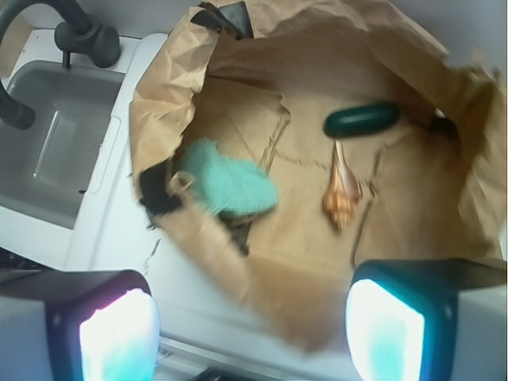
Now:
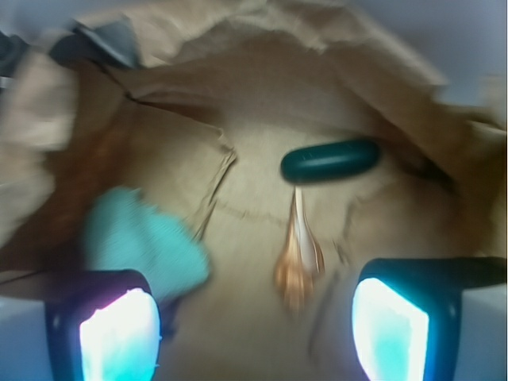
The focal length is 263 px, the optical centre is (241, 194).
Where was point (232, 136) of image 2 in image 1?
[284, 102]
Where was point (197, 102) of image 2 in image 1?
[257, 76]
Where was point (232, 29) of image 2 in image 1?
[312, 15]
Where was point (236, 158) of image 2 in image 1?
[289, 119]
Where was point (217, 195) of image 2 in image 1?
[275, 147]
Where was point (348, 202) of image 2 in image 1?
[375, 151]
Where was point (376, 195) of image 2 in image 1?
[398, 143]
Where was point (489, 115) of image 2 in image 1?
[475, 70]
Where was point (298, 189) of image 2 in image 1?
[337, 142]
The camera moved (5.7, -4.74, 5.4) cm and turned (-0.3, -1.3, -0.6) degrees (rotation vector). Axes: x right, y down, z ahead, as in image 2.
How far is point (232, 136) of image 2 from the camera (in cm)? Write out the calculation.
In image 1: (284, 102)
Lens distortion: small
Corrected for the turn = (284, 102) rotated by (0.3, 1.3, 0.6) degrees = (291, 101)
Parallax in x = 291 − 232 = 59 px
Pixels from centre = 291 − 241 = 50 px
Depth = (focal length × move right − pixels from centre × move ahead) / parallax = (263 × 5.7 − 50 × 5.4) / 59 = (1499.1 − 270) / 59 = 1229.1 / 59 = 20.8 cm
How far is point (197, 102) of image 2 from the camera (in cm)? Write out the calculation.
In image 1: (257, 76)
Lens distortion: small
Corrected for the turn = (257, 76) rotated by (0.3, 1.3, 0.6) degrees = (264, 74)
Parallax in x = 264 − 197 = 67 px
Pixels from centre = 264 − 241 = 23 px
Depth = (focal length × move right − pixels from centre × move ahead) / parallax = (263 × 5.7 − 23 × 5.4) / 67 = (1499.1 − 124.2) / 67 = 1374.9 / 67 = 20.5 cm
